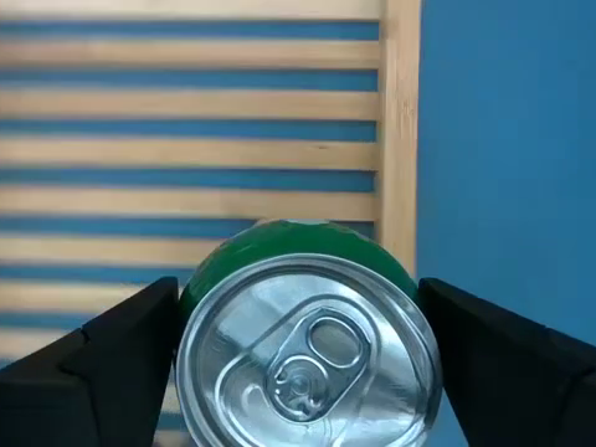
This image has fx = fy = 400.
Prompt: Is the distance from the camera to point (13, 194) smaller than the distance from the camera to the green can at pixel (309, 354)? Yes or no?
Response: no

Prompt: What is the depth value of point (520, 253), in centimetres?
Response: It's about 23.1 cm away.

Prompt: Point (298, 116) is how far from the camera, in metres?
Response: About 0.222 m.

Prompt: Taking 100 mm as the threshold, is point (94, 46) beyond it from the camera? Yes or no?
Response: yes

